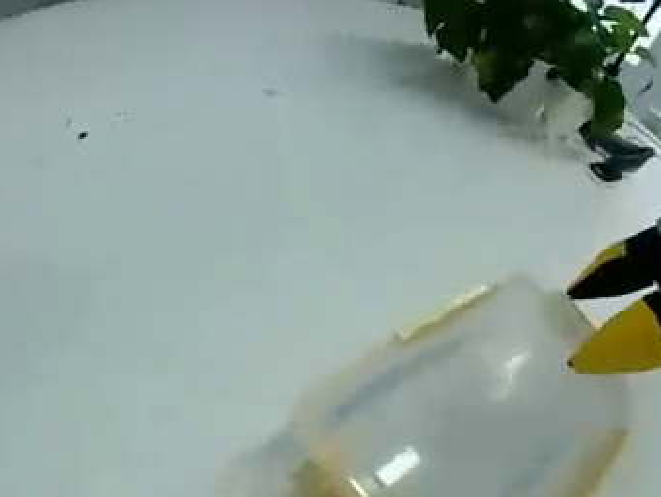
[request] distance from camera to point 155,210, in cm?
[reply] 28.0
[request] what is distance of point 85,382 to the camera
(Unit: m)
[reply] 0.186
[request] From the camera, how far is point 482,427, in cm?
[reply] 21.9
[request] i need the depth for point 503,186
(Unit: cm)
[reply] 43.0
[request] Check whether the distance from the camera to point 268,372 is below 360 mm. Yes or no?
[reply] Yes
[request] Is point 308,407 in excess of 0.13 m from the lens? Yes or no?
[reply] Yes
